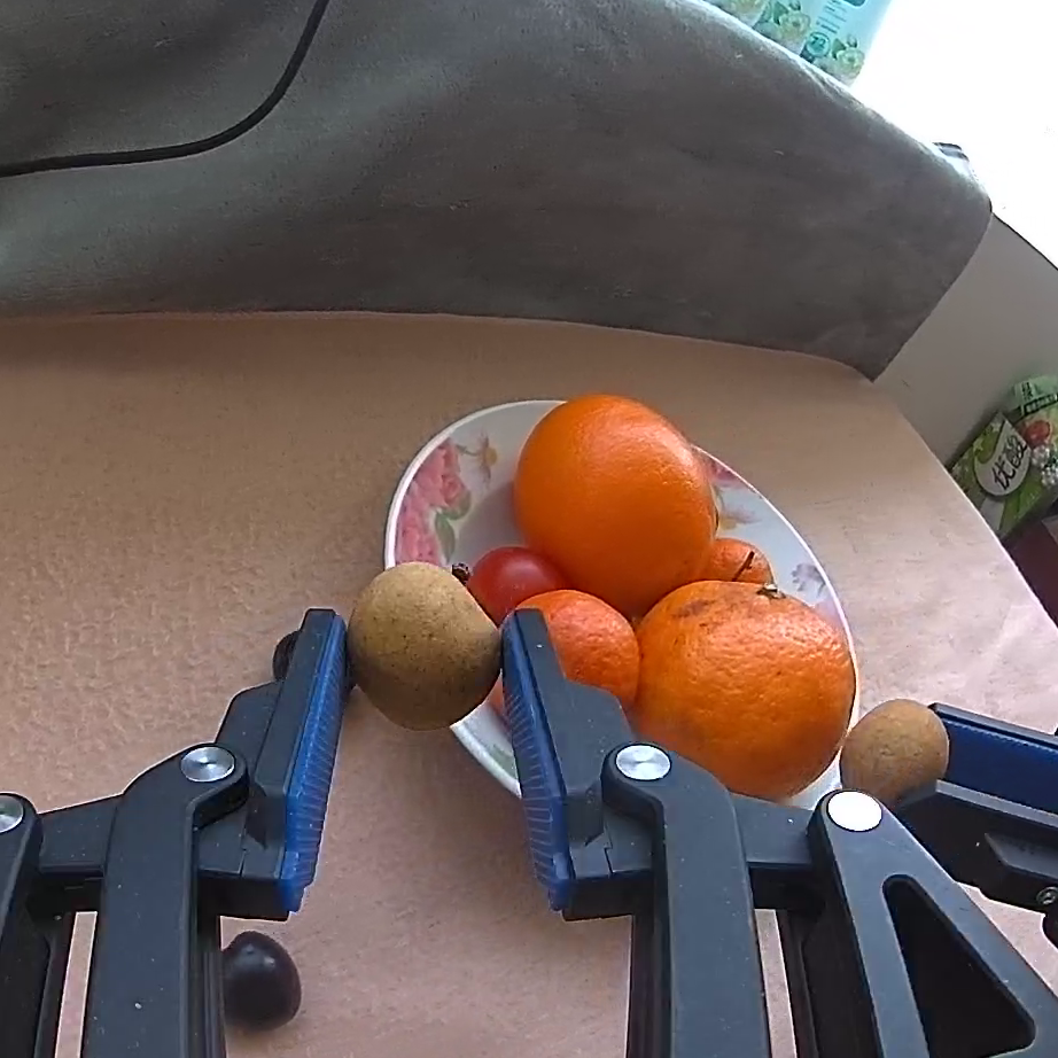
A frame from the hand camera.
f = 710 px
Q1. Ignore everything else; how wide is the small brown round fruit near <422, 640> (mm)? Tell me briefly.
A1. 25 millimeters wide.

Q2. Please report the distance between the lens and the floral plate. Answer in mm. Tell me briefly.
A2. The depth is 233 millimeters.

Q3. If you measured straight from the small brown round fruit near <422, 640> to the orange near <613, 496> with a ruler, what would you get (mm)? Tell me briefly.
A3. Looks like 112 millimeters.

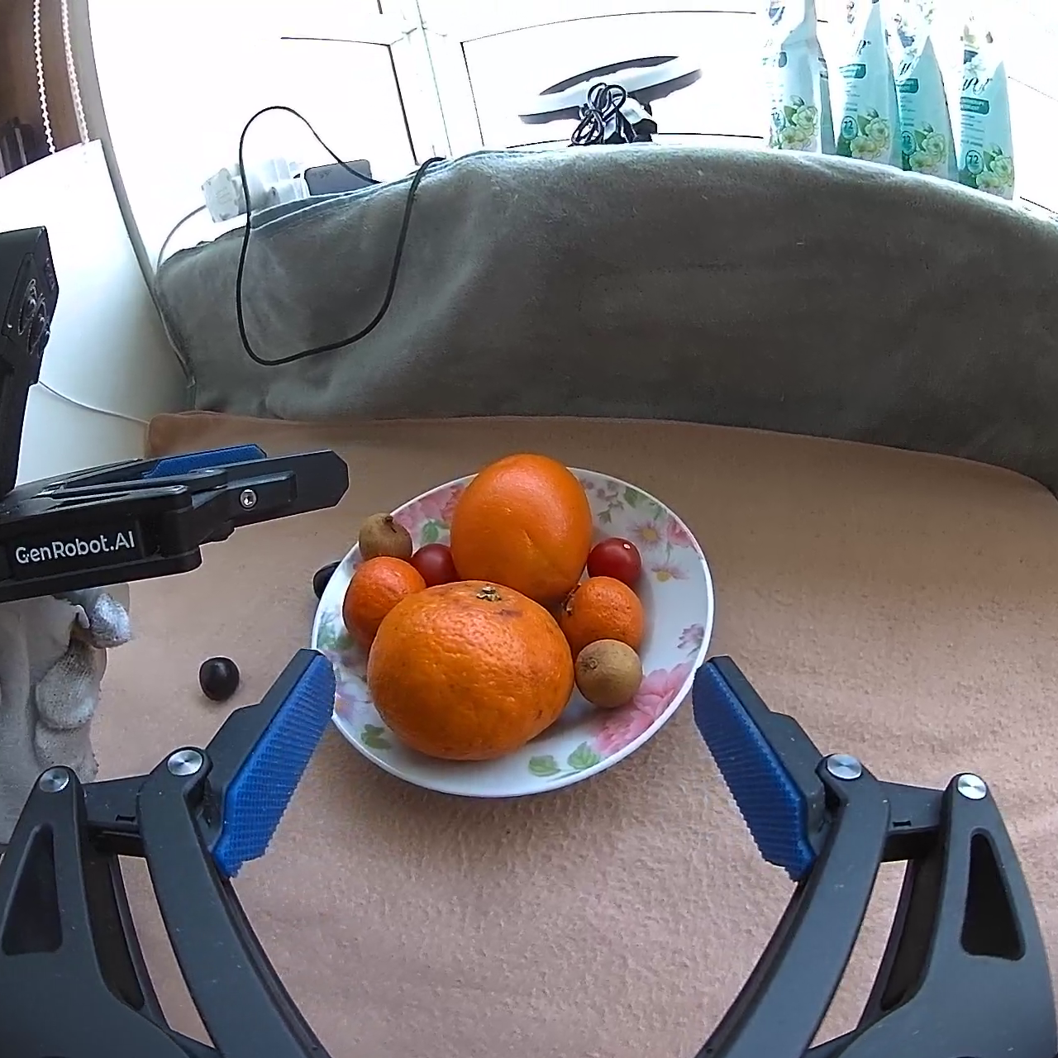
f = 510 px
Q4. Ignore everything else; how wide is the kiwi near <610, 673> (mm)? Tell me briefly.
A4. 24 millimeters wide.

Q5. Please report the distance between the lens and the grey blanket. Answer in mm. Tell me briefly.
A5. The depth is 219 millimeters.

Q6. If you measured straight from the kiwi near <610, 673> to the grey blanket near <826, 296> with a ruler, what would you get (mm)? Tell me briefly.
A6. Looks like 230 millimeters.

